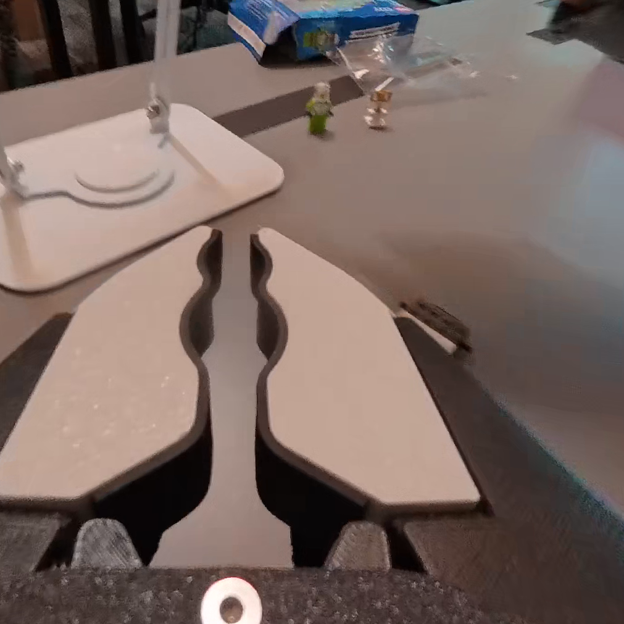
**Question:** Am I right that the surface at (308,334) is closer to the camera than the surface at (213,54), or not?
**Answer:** Yes.

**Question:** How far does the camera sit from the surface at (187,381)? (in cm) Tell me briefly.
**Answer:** That's 7.9 cm.

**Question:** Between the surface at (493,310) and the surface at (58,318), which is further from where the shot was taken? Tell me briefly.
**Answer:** The surface at (493,310), it's more distant.

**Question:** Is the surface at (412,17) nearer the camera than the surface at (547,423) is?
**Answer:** No.

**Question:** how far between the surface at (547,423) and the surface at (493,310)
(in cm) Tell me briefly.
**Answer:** That's roughly 7.5 cm.

